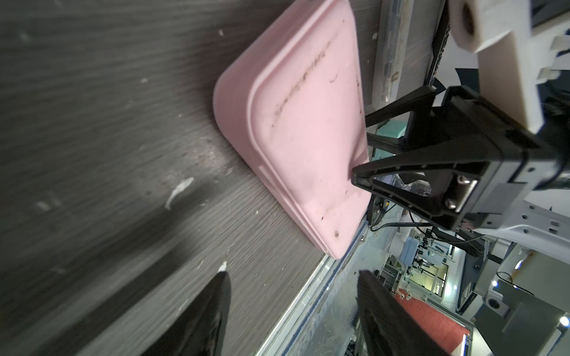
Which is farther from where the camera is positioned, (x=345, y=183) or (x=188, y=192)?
(x=345, y=183)

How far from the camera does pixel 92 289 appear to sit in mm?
72

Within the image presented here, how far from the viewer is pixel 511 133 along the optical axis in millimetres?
119

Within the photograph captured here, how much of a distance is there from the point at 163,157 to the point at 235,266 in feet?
0.266

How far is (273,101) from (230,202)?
2.41 inches

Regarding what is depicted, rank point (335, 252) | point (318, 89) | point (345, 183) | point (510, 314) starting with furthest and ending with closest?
point (510, 314)
point (335, 252)
point (345, 183)
point (318, 89)

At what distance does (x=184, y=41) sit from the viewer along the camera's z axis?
7.3 cm

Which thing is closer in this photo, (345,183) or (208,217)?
(208,217)

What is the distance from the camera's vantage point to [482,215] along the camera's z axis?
0.446 ft

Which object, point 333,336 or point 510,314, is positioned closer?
point 333,336

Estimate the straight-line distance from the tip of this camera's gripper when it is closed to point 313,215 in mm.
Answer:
46

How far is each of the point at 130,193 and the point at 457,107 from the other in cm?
20.0

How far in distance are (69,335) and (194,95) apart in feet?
0.305

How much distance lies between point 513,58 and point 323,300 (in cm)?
29.6

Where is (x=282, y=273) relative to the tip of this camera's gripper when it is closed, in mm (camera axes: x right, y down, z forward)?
(-7, 35, 83)

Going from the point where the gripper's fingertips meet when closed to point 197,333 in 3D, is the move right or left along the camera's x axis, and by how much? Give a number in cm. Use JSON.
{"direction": "left", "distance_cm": 3.0}

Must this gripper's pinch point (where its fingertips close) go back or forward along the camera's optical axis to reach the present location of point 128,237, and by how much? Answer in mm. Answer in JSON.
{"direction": "back", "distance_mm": 18}

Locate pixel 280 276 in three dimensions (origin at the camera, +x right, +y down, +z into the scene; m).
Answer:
(-0.008, 0.087, 0.178)

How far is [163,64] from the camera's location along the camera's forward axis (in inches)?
2.75

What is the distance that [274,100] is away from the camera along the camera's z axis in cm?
7.5

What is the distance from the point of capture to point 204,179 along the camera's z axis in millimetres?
95

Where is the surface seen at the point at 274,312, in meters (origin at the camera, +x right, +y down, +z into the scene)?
(-0.014, 0.125, 0.188)

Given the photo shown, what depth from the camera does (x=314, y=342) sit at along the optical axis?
308mm

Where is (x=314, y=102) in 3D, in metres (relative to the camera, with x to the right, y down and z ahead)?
(0.012, -0.031, 0.094)

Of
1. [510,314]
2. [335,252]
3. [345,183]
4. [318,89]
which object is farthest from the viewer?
[510,314]

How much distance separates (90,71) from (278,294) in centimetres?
18.8

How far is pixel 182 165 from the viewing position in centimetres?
8.5
